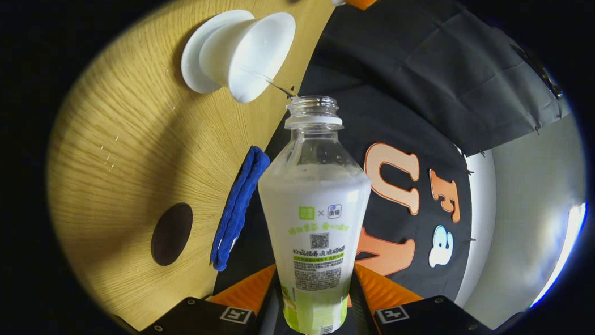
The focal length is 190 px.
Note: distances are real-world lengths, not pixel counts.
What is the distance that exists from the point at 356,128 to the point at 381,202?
0.344 meters

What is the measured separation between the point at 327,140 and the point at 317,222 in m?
0.046

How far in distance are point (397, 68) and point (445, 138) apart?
0.661 metres

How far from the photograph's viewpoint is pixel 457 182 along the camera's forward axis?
822mm

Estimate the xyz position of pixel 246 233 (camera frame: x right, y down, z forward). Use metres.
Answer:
(-0.166, 0.230, 0.524)

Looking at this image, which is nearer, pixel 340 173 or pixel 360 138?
pixel 340 173

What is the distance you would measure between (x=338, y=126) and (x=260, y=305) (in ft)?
0.378

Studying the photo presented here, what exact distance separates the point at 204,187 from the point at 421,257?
2.710ft

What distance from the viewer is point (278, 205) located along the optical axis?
3.11 inches

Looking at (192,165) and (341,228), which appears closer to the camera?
(341,228)

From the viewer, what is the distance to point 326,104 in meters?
0.088

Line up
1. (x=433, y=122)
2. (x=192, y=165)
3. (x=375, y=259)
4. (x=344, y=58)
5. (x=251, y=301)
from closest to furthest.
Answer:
(x=251, y=301)
(x=192, y=165)
(x=375, y=259)
(x=344, y=58)
(x=433, y=122)

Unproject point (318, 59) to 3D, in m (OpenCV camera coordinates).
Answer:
(0.081, -0.560, 0.690)

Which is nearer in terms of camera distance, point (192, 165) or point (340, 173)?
point (340, 173)

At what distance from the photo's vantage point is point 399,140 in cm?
74.7

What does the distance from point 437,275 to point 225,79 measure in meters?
1.043

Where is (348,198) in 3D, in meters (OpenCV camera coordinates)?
(0.022, 0.015, 0.075)

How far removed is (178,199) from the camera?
171 millimetres

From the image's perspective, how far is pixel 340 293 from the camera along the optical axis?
0.088m

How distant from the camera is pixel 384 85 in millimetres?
739

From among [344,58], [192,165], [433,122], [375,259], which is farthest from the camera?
[433,122]

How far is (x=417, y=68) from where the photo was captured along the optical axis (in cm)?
63.5

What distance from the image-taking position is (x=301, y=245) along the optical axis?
77mm
